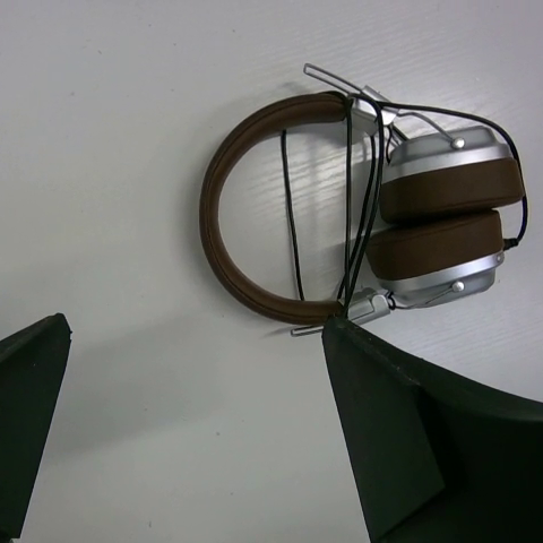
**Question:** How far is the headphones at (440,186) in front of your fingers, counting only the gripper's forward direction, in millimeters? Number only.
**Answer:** 107

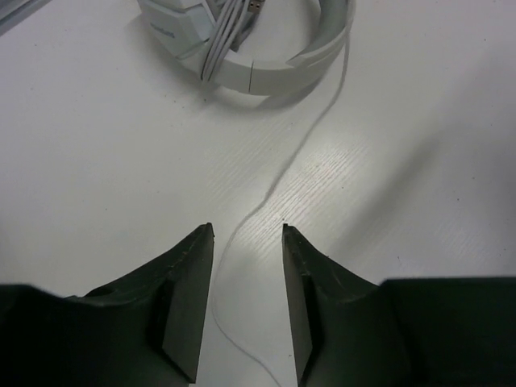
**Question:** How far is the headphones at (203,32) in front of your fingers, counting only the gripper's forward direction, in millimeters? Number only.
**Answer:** 188

